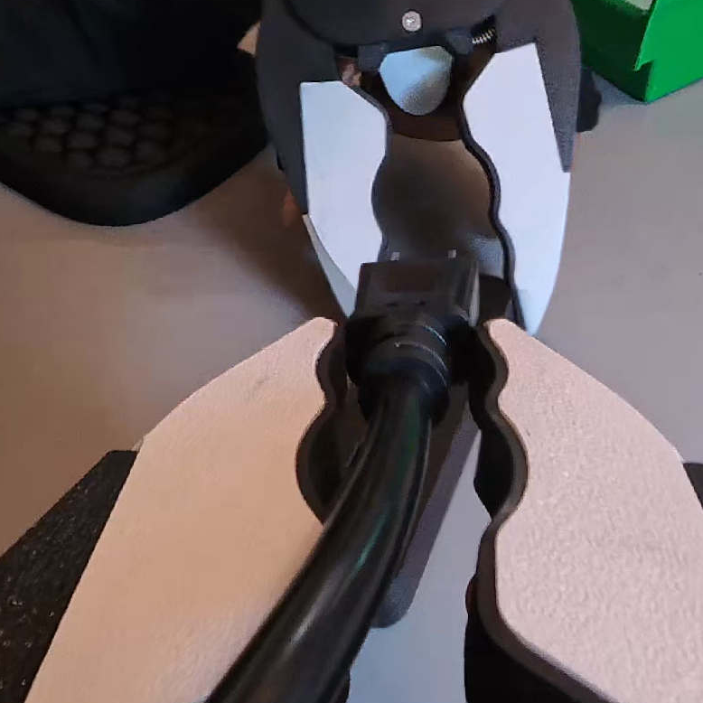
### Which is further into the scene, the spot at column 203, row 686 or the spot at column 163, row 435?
the spot at column 163, row 435

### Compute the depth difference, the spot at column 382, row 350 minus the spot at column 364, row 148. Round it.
approximately -12cm

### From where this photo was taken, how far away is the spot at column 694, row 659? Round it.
approximately 6cm

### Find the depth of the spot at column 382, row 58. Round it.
approximately 23cm

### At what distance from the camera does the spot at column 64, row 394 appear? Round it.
approximately 27cm

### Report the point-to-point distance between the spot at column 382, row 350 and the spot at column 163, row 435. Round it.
approximately 4cm

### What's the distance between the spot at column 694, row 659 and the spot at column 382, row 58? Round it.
approximately 21cm

